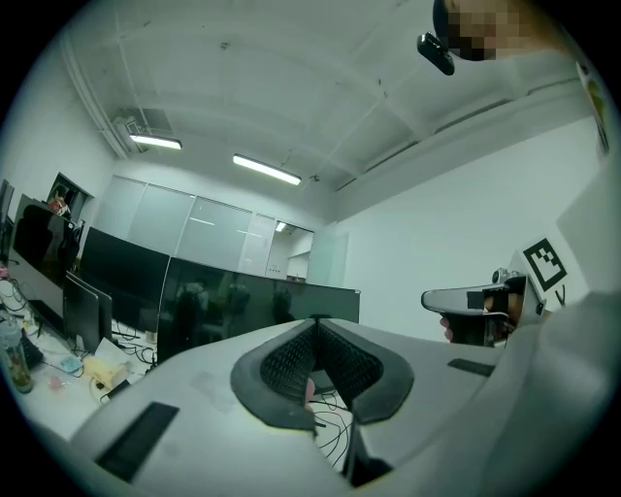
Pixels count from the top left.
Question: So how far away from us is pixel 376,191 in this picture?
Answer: Looks like 2.428m.

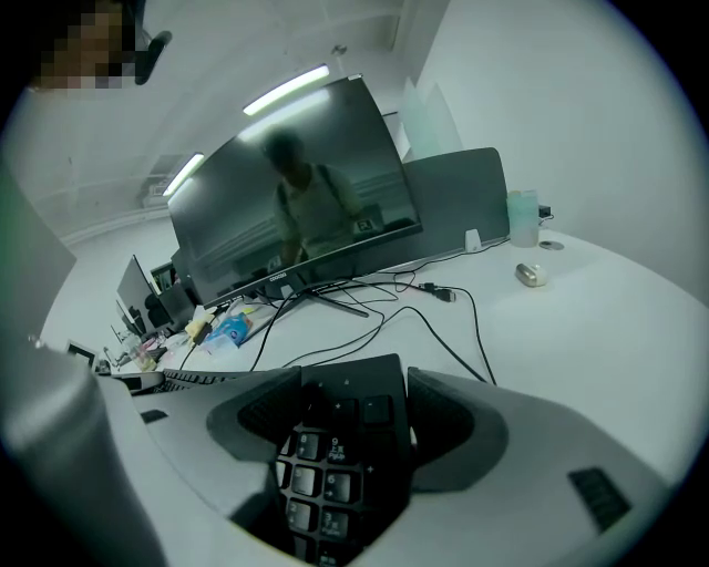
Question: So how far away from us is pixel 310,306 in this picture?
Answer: Looks like 0.414m.

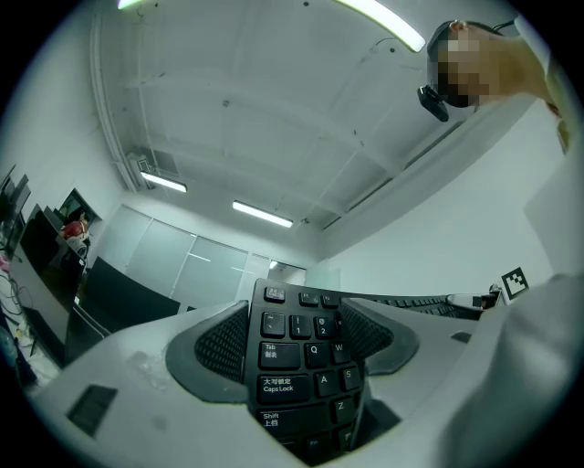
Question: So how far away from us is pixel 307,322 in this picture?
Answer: Looks like 0.086m.

